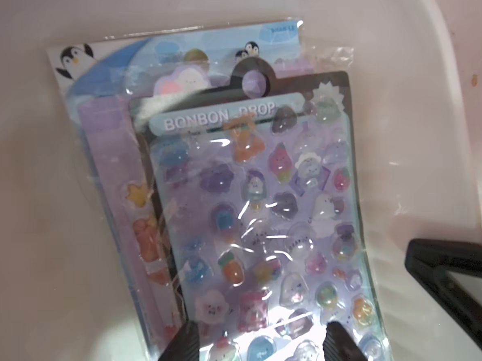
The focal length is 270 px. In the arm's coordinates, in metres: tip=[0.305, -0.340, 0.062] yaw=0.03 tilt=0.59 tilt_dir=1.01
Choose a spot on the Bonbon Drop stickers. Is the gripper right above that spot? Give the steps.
Bonbon Drop stickers: pixel (260, 220)
Where the gripper would land: (235, 305)
Offset right in the picture ≈ 0.010 m
Offset up in the picture ≈ 0.036 m
Picture right, in the arm's axes = (cos(yaw), sin(yaw)) = (cos(0.03), sin(0.03)) = (1.000, 0.030)
Picture up, in the arm's axes = (-sin(yaw), cos(yaw)) = (-0.030, 1.000)
Move = offset right · picture right + offset up · picture up = 0.010 · (1.000, 0.030) + 0.036 · (-0.030, 1.000) = (0.009, 0.036) m
New position = tip + move = (0.305, -0.340) + (0.009, 0.036) = (0.314, -0.304) m
Length of the move = √(0.009² + 0.036²) = 0.037 m
Lined up (within 0.02 m)? 0.037 ≥ 0.02, so no
